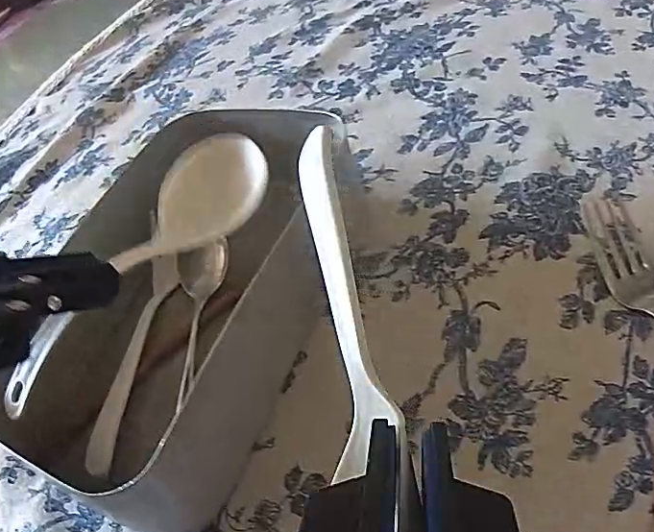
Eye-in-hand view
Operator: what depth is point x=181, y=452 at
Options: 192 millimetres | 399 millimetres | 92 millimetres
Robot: 192 millimetres
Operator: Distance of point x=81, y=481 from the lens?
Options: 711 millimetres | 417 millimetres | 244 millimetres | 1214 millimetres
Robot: 244 millimetres
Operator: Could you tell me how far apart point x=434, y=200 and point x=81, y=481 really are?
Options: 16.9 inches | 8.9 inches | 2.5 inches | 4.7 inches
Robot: 8.9 inches
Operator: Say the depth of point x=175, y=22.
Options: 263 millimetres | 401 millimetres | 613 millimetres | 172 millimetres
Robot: 613 millimetres
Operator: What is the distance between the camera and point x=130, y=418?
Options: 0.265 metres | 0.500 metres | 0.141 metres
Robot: 0.265 metres
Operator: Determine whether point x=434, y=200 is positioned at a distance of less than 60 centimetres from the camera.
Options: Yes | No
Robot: Yes
